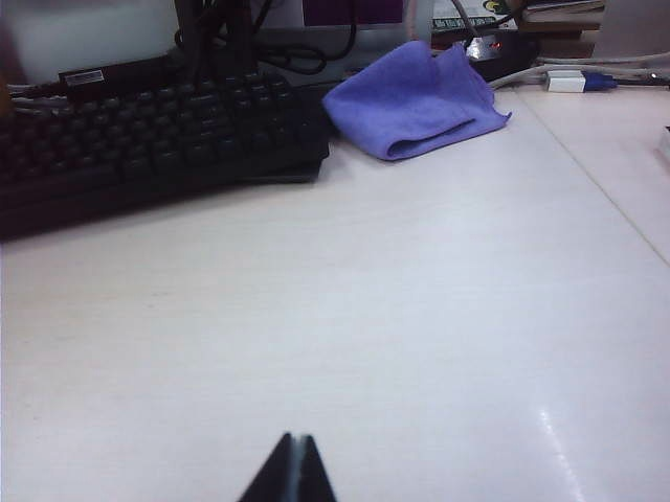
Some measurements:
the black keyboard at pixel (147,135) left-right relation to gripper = left
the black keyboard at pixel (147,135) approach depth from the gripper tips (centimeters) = 33
